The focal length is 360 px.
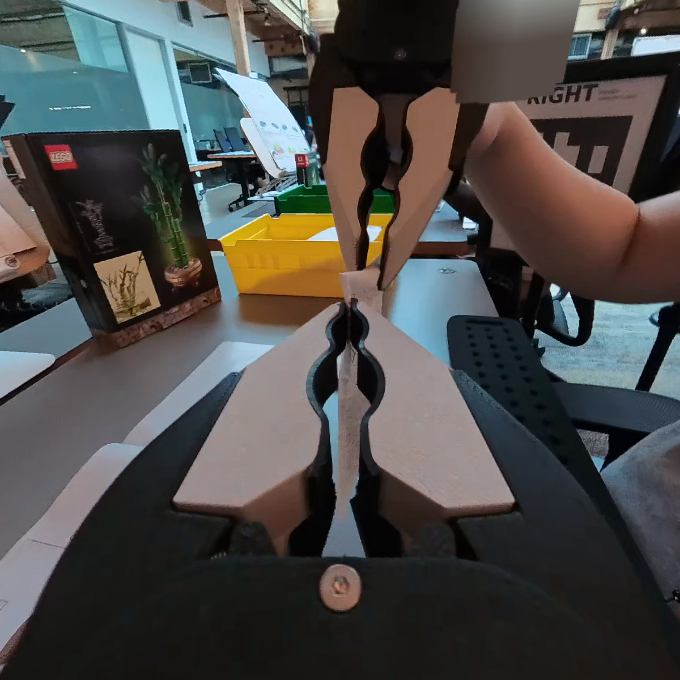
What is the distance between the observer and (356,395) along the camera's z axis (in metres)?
0.157

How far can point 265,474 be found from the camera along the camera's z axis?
7.1cm

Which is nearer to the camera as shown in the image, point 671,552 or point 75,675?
point 75,675

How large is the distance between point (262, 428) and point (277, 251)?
54.9cm

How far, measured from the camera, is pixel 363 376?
10.6 cm

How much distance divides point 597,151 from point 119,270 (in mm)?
709

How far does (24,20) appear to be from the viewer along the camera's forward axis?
399.9cm

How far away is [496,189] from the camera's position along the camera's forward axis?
30.6 cm

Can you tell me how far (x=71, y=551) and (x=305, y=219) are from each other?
75.9 cm

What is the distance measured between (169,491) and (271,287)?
1.951ft

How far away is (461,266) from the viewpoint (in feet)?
2.413

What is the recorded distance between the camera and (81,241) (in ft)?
1.454

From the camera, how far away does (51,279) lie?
278.4cm

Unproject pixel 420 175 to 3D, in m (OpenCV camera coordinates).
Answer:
(0.039, -0.079, 0.169)

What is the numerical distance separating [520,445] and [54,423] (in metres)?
0.458

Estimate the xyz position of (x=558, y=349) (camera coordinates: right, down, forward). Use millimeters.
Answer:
(1073, 39, 1722)

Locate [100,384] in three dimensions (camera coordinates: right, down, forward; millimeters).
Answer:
(-283, 51, 440)

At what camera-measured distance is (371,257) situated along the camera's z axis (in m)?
0.575

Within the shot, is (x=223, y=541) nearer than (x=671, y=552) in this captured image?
Yes

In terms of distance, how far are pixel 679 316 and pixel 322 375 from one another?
100.7 cm
